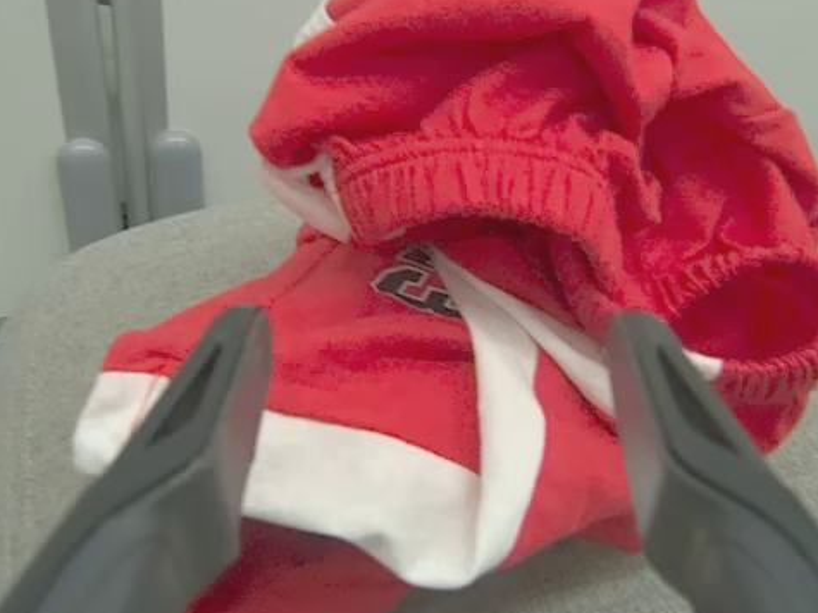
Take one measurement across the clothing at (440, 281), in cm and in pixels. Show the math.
Actual span ~ 18.2 cm
Edge pixels: (72, 454), (794, 115)
Apparent span = sqrt((794 - 72)**2 + (454 - 115)**2) = 798 px
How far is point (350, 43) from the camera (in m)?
0.179
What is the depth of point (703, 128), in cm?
20.5
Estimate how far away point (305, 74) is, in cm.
18.6
